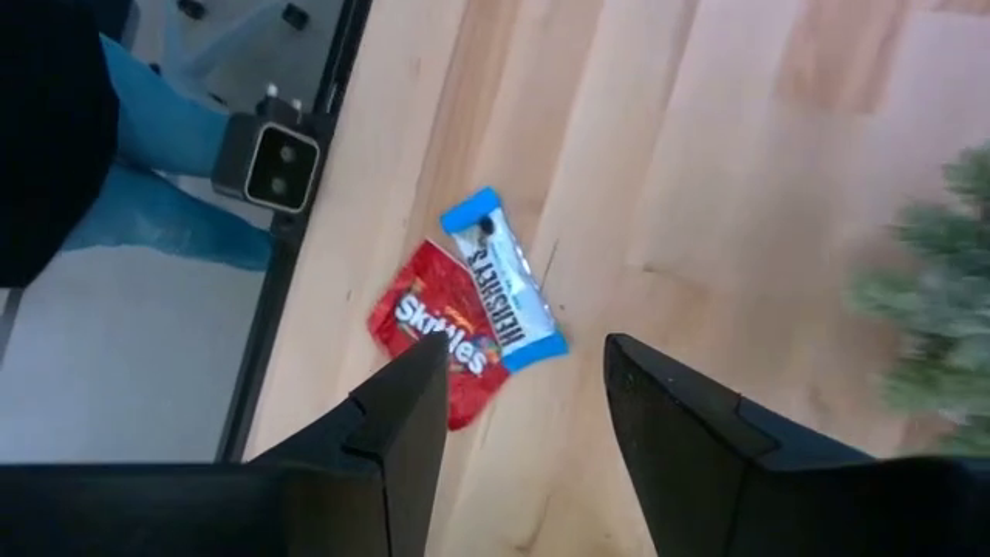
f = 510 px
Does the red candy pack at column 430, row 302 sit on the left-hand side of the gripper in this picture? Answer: Yep.
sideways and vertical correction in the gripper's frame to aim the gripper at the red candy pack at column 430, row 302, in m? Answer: 0.045 m left; 0.054 m down.
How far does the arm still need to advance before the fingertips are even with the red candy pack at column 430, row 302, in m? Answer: Approx. 0.156 m.
